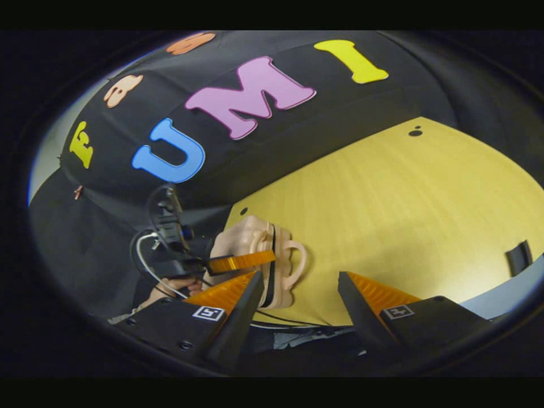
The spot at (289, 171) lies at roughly 0.774 metres from the camera.
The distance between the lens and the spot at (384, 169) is 0.418 metres.
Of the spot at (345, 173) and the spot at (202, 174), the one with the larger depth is the spot at (202, 174).
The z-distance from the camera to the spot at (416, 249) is 0.230 metres.
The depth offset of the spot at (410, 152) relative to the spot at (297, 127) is -0.204 metres.
